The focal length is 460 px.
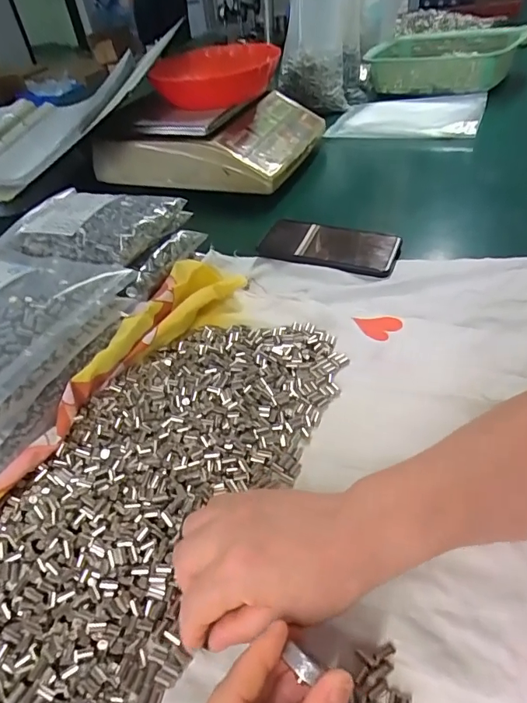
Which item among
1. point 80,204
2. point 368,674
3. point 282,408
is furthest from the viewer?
point 80,204

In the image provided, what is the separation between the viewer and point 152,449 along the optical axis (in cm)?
34.8

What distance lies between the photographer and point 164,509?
1.044 feet

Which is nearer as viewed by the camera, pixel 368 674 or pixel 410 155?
pixel 368 674

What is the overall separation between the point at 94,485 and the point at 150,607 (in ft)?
0.311

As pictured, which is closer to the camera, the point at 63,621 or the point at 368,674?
the point at 368,674

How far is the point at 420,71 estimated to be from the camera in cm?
91.4

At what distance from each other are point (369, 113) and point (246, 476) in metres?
0.825

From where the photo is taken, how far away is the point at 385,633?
0.859 ft

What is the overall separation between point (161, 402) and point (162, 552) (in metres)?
0.125

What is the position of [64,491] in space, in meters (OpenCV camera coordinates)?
(-0.141, 0.100, 0.328)

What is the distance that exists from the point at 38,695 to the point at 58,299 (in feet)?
0.878

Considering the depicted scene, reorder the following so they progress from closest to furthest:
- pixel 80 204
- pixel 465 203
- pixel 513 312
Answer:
pixel 513 312
pixel 80 204
pixel 465 203

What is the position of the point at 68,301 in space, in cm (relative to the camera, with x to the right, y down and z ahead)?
(-16.3, -4.2, 38.5)

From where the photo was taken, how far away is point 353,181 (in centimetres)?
81.3

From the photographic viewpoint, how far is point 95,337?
41.8cm

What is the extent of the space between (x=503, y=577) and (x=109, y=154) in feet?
2.505

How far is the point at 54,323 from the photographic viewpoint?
0.372 metres

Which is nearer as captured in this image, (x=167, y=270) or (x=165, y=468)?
(x=165, y=468)

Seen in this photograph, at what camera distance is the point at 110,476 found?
0.340m

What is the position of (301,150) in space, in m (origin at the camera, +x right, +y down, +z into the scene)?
(0.062, -0.328, 0.755)

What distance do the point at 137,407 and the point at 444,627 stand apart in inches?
10.51

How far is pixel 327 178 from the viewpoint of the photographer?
2.695 ft
